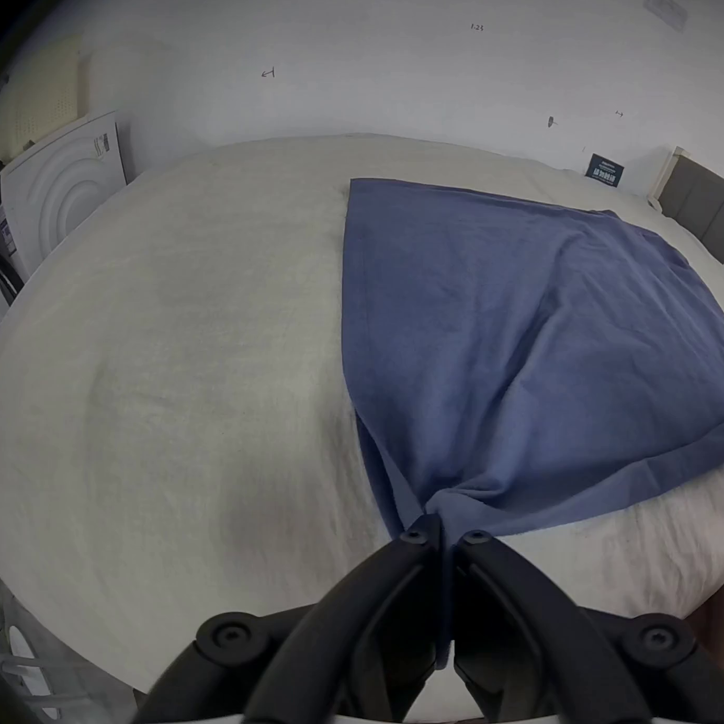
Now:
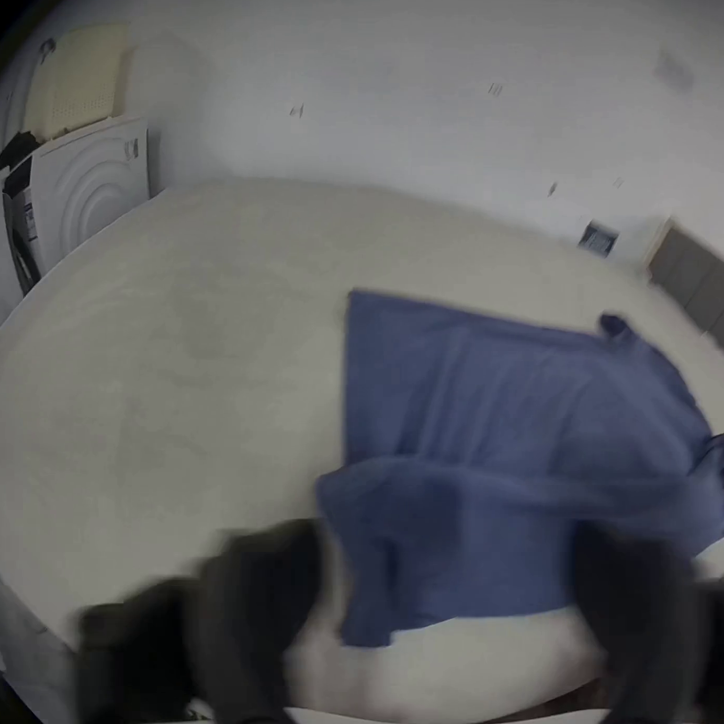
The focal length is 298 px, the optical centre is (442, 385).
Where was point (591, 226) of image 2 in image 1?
[594, 160]
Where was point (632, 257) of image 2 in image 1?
[640, 191]
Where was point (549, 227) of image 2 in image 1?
[550, 163]
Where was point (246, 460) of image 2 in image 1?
[222, 407]
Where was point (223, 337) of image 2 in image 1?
[199, 280]
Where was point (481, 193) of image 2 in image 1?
[475, 131]
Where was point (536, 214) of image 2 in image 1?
[536, 150]
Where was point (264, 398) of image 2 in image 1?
[245, 333]
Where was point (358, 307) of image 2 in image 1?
[352, 230]
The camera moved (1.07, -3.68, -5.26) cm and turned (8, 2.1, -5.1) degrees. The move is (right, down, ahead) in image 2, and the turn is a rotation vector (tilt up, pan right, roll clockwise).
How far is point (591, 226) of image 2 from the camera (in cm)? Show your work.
Same point in image 1: (594, 160)
Lens distortion: too large to triangulate
Estimated depth: about 106.7 cm
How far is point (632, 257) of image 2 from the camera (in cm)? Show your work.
Same point in image 1: (640, 191)
Lens distortion: too large to triangulate
Estimated depth: about 116.7 cm
